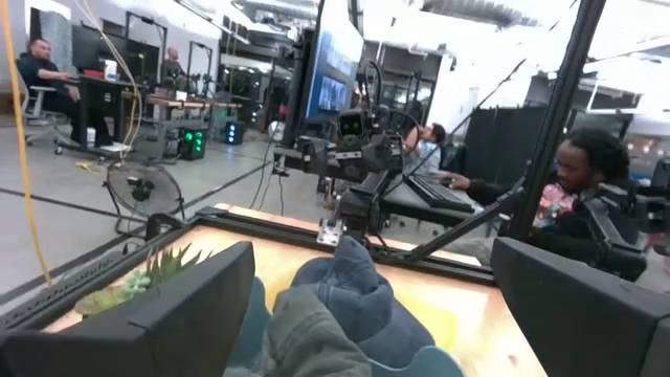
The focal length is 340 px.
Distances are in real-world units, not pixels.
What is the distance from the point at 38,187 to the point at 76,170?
0.749 meters

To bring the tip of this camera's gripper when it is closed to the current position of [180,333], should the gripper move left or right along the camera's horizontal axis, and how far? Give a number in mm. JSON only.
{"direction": "left", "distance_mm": 42}

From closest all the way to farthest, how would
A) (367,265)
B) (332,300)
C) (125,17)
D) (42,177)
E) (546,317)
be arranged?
1. (546,317)
2. (332,300)
3. (367,265)
4. (42,177)
5. (125,17)

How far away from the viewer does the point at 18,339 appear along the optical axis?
38mm

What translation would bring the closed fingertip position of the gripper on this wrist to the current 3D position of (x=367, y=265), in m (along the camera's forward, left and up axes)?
(0.351, -0.031, -0.080)

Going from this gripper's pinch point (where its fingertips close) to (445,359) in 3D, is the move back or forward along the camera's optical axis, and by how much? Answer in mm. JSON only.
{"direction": "forward", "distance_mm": 205}

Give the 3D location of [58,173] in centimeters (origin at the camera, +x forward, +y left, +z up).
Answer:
(353.0, 294.3, 20.0)

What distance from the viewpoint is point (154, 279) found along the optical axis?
1.213 feet

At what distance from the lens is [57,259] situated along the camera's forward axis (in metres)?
2.074

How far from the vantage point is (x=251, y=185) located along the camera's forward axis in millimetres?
4559

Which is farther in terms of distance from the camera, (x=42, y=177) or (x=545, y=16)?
(x=545, y=16)

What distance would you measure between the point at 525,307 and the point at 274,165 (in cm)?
130.0

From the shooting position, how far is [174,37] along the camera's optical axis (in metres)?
5.094

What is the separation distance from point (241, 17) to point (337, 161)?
570.9 centimetres

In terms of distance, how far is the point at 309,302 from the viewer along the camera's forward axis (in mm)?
342

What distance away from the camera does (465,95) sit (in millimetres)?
5232

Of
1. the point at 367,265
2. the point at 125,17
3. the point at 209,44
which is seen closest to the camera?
the point at 367,265

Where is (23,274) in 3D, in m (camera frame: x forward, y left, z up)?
(1.871, 1.750, -0.460)

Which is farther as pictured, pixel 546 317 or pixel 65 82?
pixel 65 82

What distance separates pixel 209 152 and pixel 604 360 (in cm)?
641.7

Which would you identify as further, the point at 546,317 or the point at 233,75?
the point at 233,75

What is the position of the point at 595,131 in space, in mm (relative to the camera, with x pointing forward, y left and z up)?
(1463, -1122, 265)

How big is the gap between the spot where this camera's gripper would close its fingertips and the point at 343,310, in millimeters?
312

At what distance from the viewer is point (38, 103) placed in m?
4.170

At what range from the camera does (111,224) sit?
2.677 m

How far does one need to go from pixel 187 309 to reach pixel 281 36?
19.993ft

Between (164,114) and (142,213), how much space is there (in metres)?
3.032
